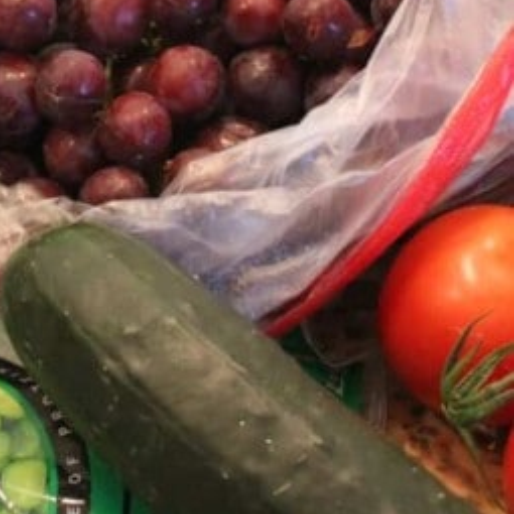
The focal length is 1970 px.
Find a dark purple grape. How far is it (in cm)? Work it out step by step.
Position in the image: (7, 101)
Edges: (7, 53), (7, 146)
Apparent span = 146 - 53 = 93 px
True span ≈ 2.3 cm
Depth = focal length · true span / apparent span = 1970 · 2.3 / 93 = 48.7 cm
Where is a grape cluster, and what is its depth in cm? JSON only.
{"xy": [134, 39], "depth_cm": 50.1}
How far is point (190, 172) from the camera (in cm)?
47.5
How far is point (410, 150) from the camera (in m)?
0.471
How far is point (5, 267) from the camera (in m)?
0.475
